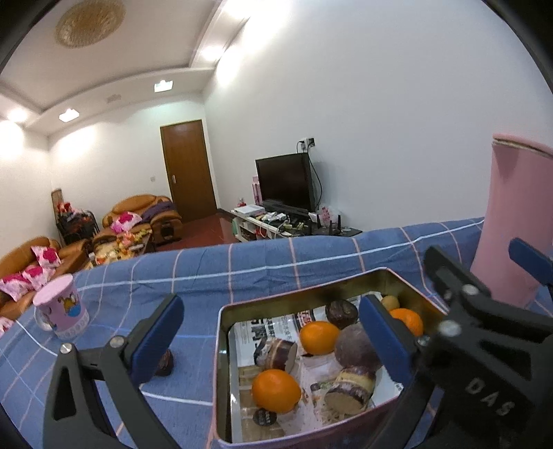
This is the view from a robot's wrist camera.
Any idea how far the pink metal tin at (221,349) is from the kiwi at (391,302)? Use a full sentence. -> The 3D distance between the pink metal tin at (221,349) and the kiwi at (391,302) comes to 0.180 m.
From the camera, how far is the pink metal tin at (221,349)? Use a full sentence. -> The camera sees the pink metal tin at (221,349) at a depth of 0.166 m.
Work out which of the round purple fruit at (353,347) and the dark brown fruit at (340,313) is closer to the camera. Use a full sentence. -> Out of the round purple fruit at (353,347) and the dark brown fruit at (340,313), closest to the camera is the round purple fruit.
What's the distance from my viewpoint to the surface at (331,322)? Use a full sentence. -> The surface at (331,322) lies at roughly 0.199 m from the camera.
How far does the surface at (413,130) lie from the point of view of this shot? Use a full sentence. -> The camera's distance to the surface at (413,130) comes out to 0.791 m.
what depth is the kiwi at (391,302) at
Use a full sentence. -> The camera's distance to the kiwi at (391,302) comes out to 0.197 m.
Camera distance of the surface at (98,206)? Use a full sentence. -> The surface at (98,206) appears at a camera distance of 3.074 m.
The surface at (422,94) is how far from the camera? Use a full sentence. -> Seen from the camera, the surface at (422,94) lies at a depth of 0.649 m.
